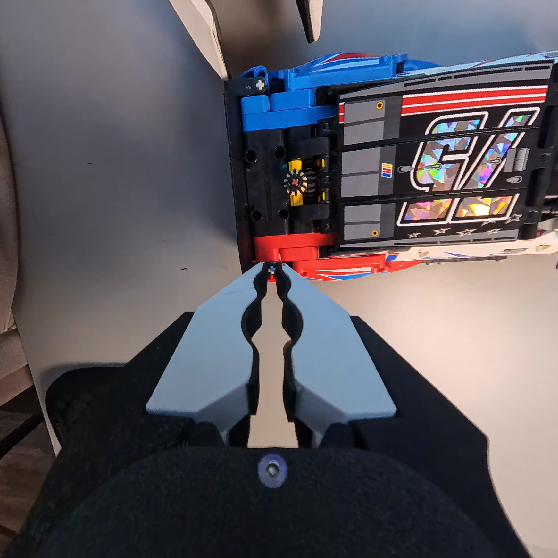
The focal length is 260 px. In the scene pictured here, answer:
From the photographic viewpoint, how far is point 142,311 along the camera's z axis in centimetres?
23.2

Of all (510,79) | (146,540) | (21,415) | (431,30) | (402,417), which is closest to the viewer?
(146,540)

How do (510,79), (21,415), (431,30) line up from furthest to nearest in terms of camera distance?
(21,415), (431,30), (510,79)

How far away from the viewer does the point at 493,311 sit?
0.677 ft

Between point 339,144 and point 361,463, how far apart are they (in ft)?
0.422

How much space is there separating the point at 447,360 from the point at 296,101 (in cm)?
22.6

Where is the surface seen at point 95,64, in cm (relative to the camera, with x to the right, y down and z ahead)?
(-12.7, -14.8, 18.2)

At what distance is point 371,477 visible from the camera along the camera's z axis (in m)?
0.047

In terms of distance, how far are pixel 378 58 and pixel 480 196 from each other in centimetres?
8.4

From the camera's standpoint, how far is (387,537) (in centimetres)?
4.0

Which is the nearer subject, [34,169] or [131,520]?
[131,520]

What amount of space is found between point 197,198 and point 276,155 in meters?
0.084

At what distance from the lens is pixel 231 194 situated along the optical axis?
19.9 centimetres

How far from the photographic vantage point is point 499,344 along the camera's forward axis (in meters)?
0.213

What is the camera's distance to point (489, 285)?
20.1cm

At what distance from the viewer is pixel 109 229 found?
0.701ft

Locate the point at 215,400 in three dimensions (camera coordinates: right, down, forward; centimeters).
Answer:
(-1.6, 3.1, 6.4)

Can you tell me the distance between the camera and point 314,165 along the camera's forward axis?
143 millimetres

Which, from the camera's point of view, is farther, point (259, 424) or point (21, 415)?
point (21, 415)

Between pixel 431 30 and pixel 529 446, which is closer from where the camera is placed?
pixel 431 30

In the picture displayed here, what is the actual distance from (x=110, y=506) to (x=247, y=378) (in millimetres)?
37

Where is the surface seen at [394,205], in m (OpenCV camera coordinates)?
(0.056, -0.035, 0.128)

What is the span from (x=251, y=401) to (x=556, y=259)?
0.246 m
